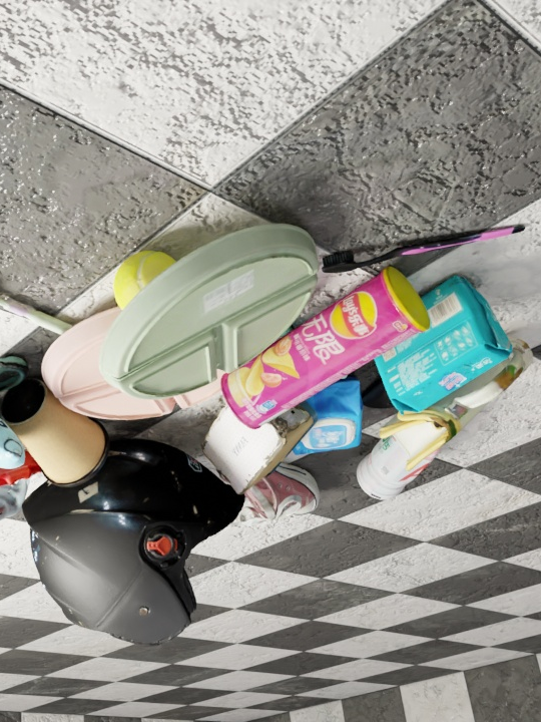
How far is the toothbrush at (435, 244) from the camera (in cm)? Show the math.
Edge pixels: (321, 265), (522, 231)
Physical size across the line of sight ≈ 19.0 cm
Apparent size = sqrt((522 - 321)^2 + (265 - 231)^2) = 204 px
Focal length ≈ 920 px
Distance from the camera = focal length * physical size / apparent size = 920 * 19.0 / 204 = 85.7 cm
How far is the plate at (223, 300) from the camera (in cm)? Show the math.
Edge pixels: (103, 377), (316, 247)
Physical size across the line of sight ≈ 23.0 cm
Apparent size = sqrt((316 - 103)^2 + (377 - 247)^2) = 250 px
Distance from the camera = focal length * physical size / apparent size = 920 * 23.0 / 250 = 84.6 cm
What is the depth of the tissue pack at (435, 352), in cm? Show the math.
Edge pixels: (381, 379), (492, 310)
Physical size across the line of sight ≈ 13.2 cm
Apparent size = sqrt((492 - 381)^2 + (379 - 310)^2) = 131 px
Distance from the camera = focal length * physical size / apparent size = 920 * 13.2 / 131 = 92.7 cm
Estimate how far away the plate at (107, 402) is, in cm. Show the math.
Edge pixels: (41, 377), (218, 377)
Physical size across the line of sight ≈ 18.8 cm
Apparent size = 218 - 41 = 177 px
Distance from the camera = focal length * physical size / apparent size = 920 * 18.8 / 177 = 97.7 cm
